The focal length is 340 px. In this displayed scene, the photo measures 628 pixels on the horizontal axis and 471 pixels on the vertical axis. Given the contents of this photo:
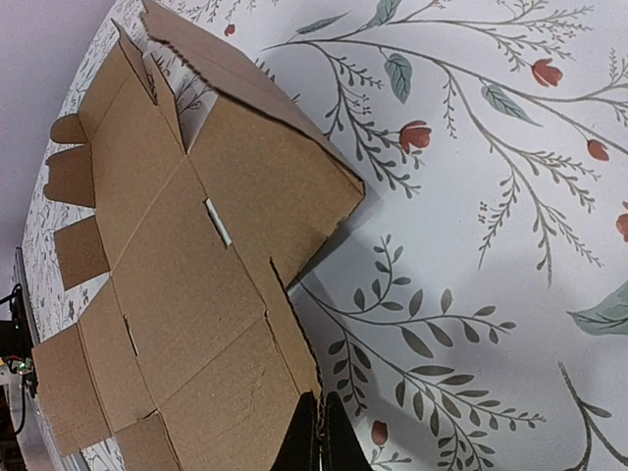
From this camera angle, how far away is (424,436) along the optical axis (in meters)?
0.091

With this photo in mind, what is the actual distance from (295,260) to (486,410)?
8.4cm

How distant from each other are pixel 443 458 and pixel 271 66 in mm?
180

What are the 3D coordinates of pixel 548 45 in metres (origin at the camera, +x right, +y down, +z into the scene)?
(0.081, -0.065, 0.084)

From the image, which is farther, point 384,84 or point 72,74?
point 72,74

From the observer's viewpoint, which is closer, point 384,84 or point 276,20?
point 384,84

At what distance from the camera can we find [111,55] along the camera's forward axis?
0.817 ft

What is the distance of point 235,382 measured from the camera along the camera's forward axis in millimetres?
131

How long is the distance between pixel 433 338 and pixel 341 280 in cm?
3.7

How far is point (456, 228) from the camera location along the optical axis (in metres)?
0.097

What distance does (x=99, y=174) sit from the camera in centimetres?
23.6

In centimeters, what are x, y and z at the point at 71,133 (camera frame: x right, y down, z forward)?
(-24.7, -10.1, 26.6)

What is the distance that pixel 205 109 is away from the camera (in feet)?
0.567

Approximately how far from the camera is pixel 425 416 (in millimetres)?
92

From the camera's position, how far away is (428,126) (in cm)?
10.6

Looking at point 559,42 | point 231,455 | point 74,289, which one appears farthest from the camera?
point 74,289

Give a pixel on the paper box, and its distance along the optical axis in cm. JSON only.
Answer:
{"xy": [187, 265], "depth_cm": 15.7}

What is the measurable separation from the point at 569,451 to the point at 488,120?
10.9 centimetres

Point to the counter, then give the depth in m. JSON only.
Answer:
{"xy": [491, 294], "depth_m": 0.089}
